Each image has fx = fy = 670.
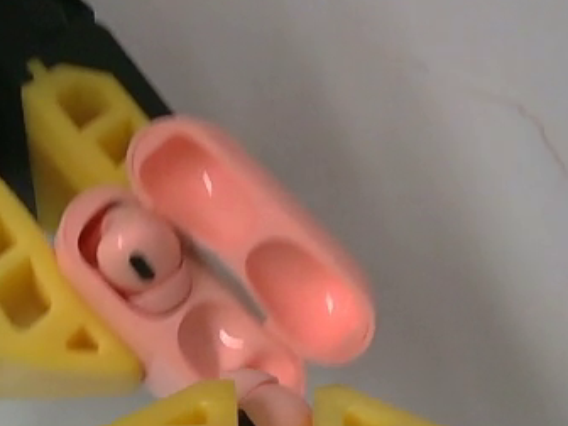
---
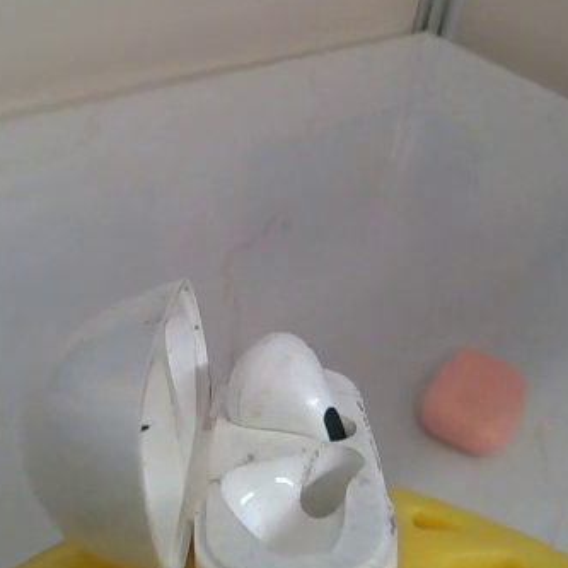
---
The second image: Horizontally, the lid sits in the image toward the left.
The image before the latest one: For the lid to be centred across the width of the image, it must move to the right.
